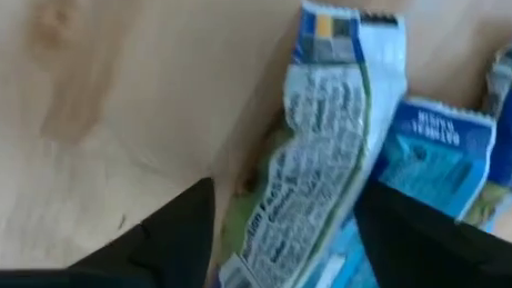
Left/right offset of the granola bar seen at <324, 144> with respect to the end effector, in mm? right: 8
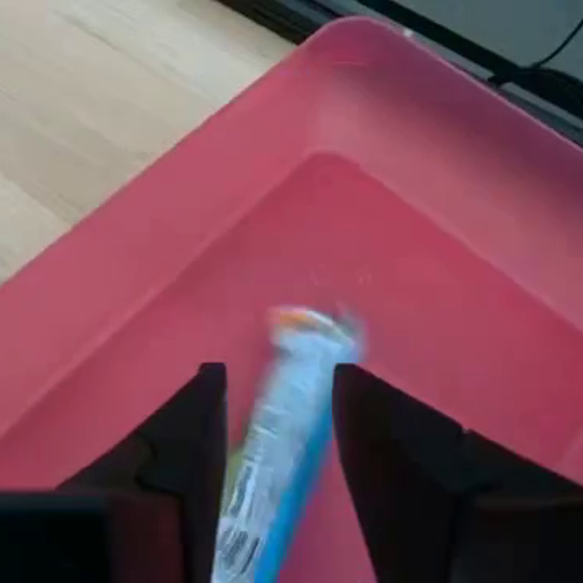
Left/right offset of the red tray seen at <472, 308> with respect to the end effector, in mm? right: 97
